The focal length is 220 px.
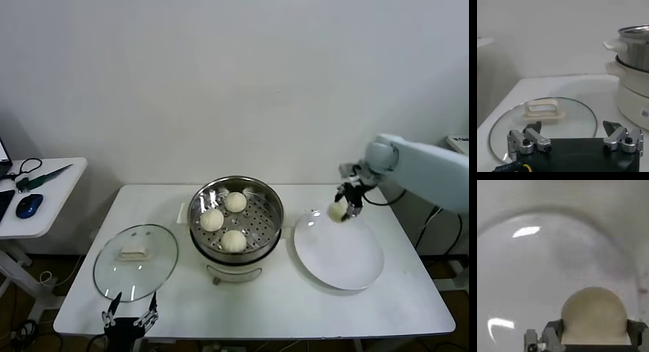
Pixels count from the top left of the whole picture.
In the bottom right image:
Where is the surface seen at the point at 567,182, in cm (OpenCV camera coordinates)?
(0.8, -14.3, 37.4)

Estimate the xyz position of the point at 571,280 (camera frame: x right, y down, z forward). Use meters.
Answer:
(0.016, 0.025, 0.365)

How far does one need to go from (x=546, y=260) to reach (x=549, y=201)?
0.327ft

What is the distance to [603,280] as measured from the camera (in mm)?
365

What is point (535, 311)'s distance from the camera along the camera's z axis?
1.180ft

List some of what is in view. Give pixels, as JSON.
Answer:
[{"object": "smooth cream-white steamed baozi", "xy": [594, 315]}]

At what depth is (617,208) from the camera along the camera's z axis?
1.235 ft

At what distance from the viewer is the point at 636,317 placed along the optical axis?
0.36 meters

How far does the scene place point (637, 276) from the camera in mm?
369

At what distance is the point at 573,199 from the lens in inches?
14.69

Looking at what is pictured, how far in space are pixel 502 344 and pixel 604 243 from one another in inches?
9.30

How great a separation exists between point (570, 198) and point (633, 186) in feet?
0.38

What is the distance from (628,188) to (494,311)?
1.022ft

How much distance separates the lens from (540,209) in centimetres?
36.9

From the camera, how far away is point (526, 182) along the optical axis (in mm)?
371
